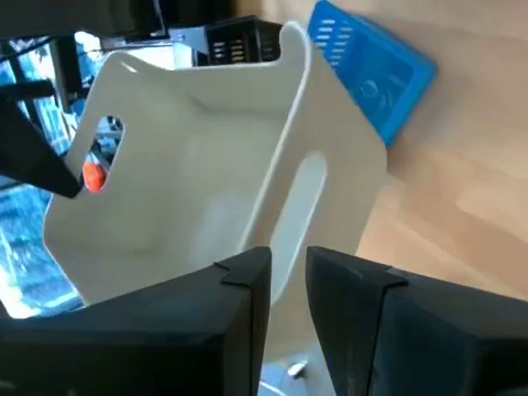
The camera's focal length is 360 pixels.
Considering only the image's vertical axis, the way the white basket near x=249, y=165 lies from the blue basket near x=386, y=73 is down.
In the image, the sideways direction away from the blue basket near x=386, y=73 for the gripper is left.
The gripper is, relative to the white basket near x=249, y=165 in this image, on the right.
